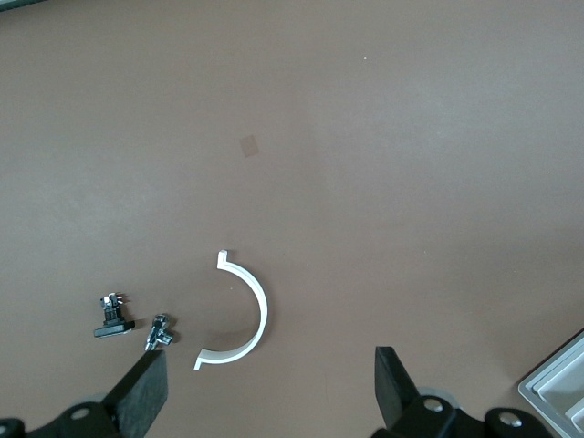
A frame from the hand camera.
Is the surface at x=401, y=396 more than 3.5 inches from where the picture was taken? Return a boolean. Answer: true
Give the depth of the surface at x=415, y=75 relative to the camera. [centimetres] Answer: Somewhere near 51.8 centimetres.
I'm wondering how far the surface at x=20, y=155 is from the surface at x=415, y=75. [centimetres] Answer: 62.4 centimetres
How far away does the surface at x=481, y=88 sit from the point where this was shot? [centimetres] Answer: Depth: 51.5 centimetres.
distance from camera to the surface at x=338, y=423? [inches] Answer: Maybe 22.5 inches.
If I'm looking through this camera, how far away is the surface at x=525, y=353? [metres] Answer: The camera is 0.548 metres from the surface at x=525, y=353.
